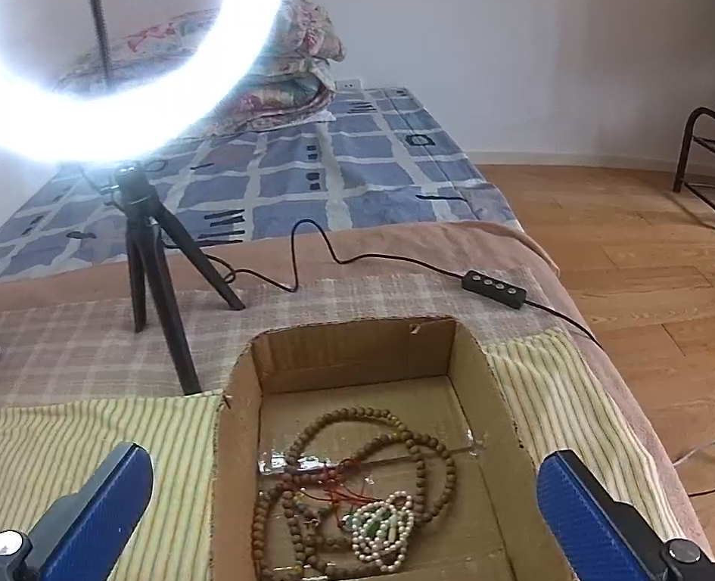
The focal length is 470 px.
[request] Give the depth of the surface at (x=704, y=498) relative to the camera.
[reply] ~22 inches.
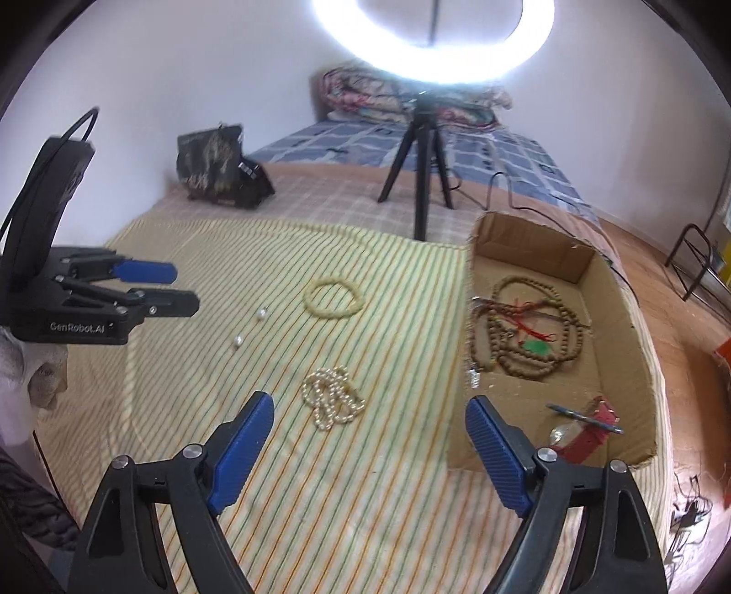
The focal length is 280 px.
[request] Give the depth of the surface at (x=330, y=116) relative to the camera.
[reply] ~38 inches.
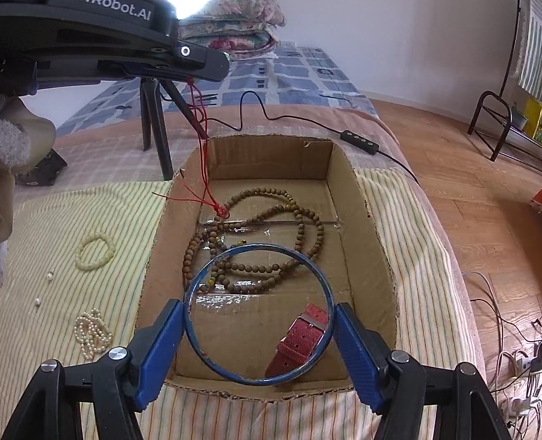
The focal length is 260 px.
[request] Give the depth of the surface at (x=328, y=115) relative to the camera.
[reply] ~19 inches.
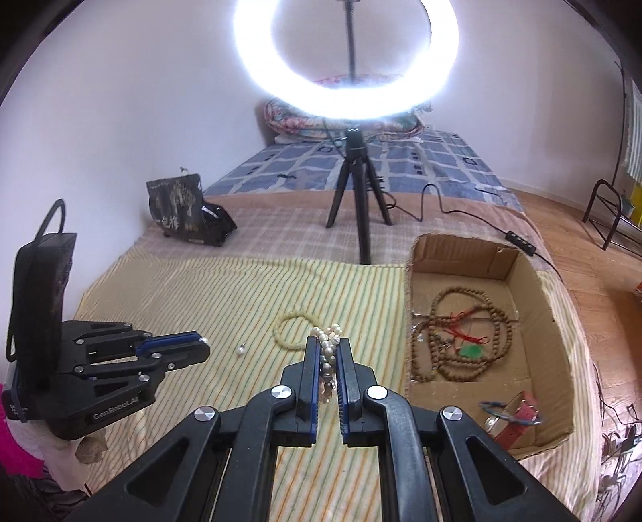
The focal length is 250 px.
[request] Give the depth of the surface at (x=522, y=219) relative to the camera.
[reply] ~17 inches.
